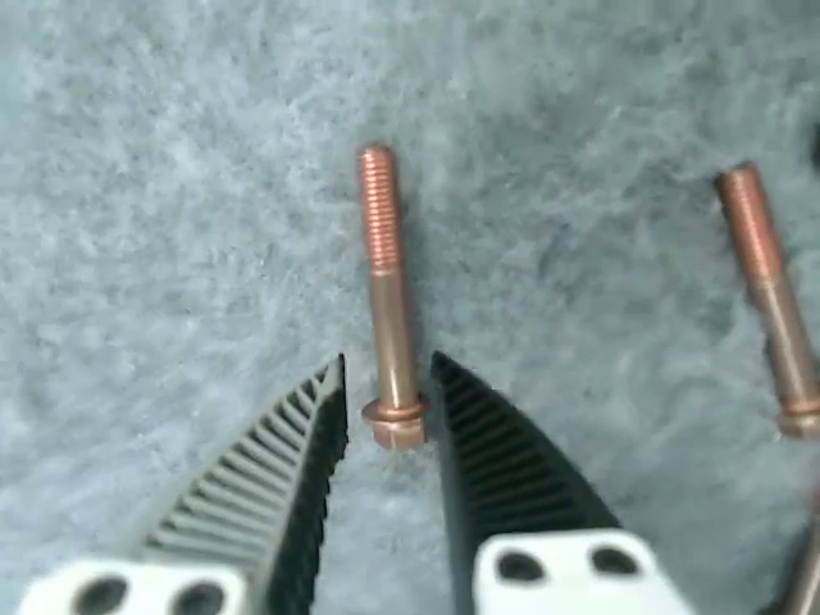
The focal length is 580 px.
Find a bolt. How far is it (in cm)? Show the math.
Location: (388, 295)
Edges: (388, 147), (394, 447)
Apparent span = sqrt((394 - 388)**2 + (447 - 147)**2) = 300 px
Physical span ~ 7.0 cm
Depth = focal length * physical span / apparent span = 580 * 7.0 / 300 = 13.5 cm
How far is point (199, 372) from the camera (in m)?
0.152
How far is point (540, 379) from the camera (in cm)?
15.0
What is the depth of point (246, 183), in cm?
14.0
